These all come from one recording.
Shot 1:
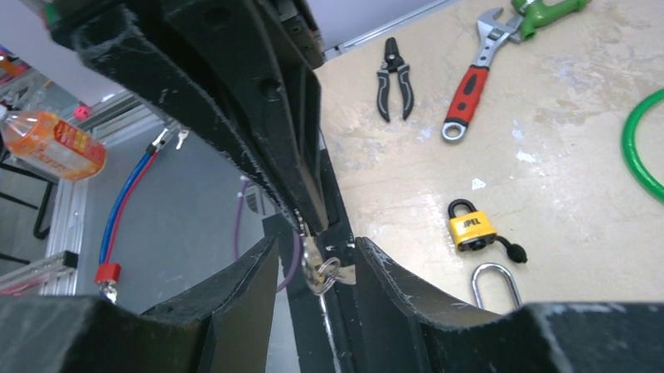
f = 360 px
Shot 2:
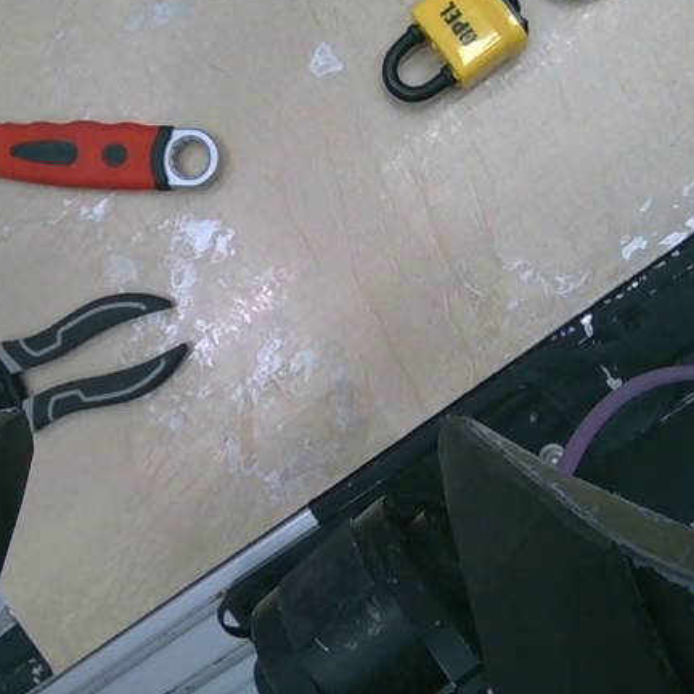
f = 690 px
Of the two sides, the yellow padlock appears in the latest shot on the right.
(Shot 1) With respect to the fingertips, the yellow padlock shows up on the right side of the frame.
